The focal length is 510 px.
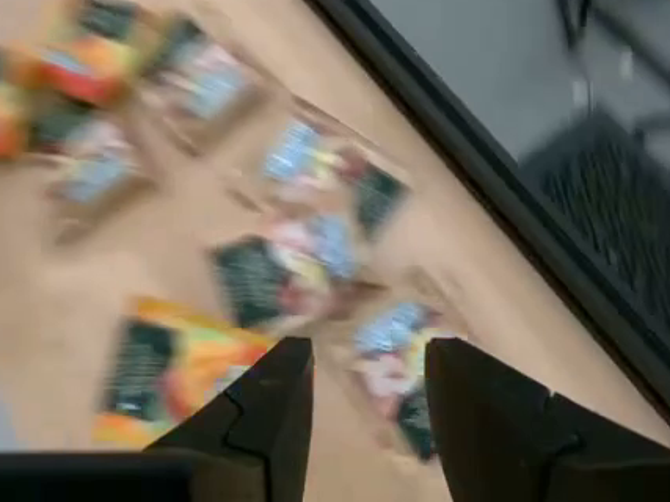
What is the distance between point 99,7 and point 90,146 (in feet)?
0.32

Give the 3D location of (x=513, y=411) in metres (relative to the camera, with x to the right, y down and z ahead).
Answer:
(0.024, 0.022, 0.069)

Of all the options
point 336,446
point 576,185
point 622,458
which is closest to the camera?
point 622,458

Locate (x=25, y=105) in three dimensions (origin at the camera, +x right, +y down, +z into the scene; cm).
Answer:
(-16.3, -7.6, 26.2)

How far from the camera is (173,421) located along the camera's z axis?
8.17 inches

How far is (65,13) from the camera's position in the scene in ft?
0.94

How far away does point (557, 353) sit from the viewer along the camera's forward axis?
0.753ft

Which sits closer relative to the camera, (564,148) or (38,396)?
(38,396)

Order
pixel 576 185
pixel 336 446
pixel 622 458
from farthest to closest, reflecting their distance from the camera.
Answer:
pixel 576 185 > pixel 336 446 > pixel 622 458

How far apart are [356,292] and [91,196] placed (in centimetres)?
13.5

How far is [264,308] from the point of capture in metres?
0.23

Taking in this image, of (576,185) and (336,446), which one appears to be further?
(576,185)

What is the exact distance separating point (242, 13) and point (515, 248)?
0.662ft

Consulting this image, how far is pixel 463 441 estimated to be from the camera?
0.273ft

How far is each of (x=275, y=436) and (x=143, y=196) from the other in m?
0.21

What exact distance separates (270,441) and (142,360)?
0.18 metres

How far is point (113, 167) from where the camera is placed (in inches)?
9.65

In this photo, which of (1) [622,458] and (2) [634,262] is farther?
(2) [634,262]

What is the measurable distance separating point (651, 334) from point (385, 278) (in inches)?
4.70

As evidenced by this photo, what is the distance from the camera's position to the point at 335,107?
0.889ft

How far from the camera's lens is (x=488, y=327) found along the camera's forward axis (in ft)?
0.76

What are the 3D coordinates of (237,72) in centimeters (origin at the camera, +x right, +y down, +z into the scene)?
(-5.2, -9.5, 27.0)

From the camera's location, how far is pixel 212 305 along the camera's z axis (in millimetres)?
231
